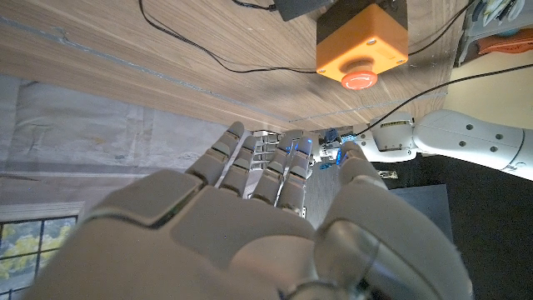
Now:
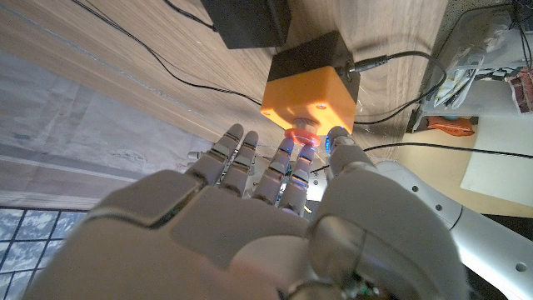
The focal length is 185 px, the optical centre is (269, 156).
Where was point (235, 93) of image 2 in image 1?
[277, 69]
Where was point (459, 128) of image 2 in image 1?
[522, 43]
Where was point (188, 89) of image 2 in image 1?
[234, 79]
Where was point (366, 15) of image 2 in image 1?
out of view
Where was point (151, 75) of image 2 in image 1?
[205, 76]
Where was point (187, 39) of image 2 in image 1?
[240, 29]
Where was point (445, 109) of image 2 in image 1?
[499, 25]
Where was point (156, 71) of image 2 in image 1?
[210, 70]
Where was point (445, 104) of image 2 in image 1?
[498, 18]
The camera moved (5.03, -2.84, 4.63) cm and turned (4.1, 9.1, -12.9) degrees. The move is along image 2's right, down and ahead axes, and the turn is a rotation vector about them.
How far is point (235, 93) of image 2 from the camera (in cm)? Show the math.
Same point in image 1: (277, 69)
Lens distortion: small, but non-square pixels can throw off triangulation
Depth ≈ 32.6 cm
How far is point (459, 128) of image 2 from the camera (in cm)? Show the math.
Same point in image 1: (522, 43)
Lens distortion: small, but non-square pixels can throw off triangulation
Depth ≈ 156.5 cm
